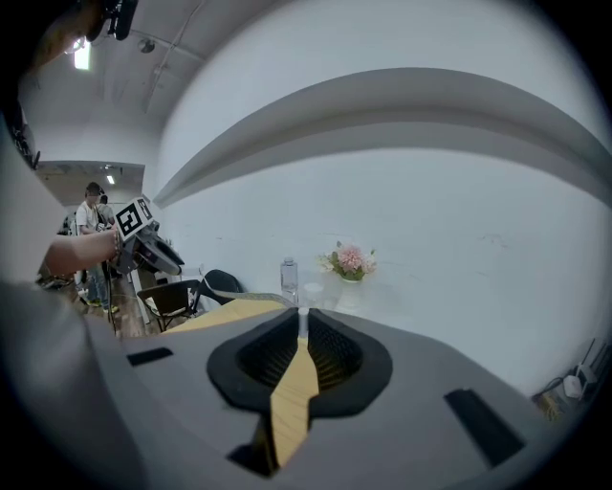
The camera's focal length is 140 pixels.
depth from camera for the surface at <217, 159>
76.0 cm
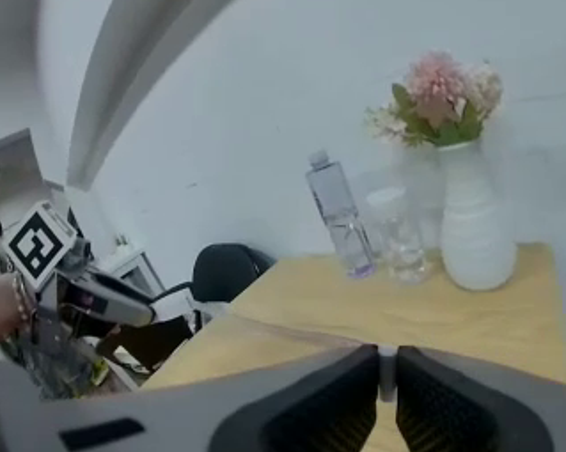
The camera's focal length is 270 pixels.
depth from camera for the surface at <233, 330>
50.4 cm
